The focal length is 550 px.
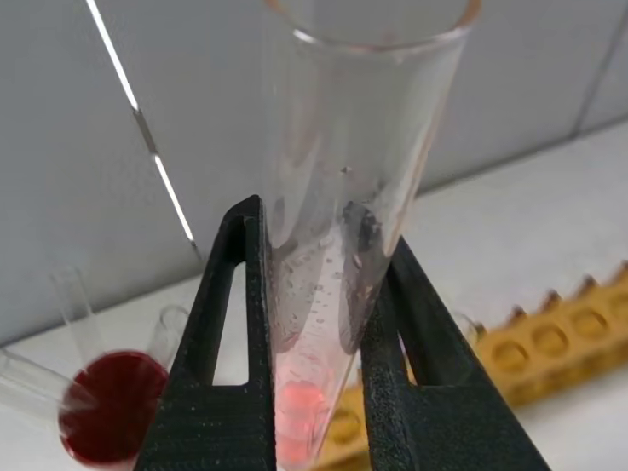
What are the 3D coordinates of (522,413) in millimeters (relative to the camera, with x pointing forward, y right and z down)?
(441, 160, 138)

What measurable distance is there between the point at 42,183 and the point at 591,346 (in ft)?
1.28

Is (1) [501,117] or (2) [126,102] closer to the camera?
(2) [126,102]

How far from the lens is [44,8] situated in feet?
0.96

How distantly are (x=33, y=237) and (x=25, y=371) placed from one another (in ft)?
0.51

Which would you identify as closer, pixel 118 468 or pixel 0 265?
pixel 118 468

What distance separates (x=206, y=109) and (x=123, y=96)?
6.1 cm

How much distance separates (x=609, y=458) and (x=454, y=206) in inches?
9.61

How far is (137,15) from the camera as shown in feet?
1.04

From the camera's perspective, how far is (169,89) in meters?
0.36

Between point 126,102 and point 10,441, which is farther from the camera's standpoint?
point 10,441

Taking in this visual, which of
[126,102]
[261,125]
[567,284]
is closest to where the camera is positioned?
[126,102]

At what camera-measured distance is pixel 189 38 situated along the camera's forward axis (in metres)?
0.34

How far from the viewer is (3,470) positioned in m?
0.44

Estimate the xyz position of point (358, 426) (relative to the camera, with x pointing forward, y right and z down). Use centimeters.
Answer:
(34.8, 2.7, 11.9)

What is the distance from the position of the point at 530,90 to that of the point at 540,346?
243mm

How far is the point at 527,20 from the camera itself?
1.447 feet

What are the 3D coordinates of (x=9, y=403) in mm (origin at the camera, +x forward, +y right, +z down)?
(473, -277, 153)

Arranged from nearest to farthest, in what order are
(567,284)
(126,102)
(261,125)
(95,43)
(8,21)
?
(8,21) → (95,43) → (126,102) → (261,125) → (567,284)

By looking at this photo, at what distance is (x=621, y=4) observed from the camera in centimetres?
46.7

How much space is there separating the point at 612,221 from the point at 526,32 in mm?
198

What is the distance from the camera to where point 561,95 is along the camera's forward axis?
0.53 m

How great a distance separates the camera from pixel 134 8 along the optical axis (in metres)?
0.31
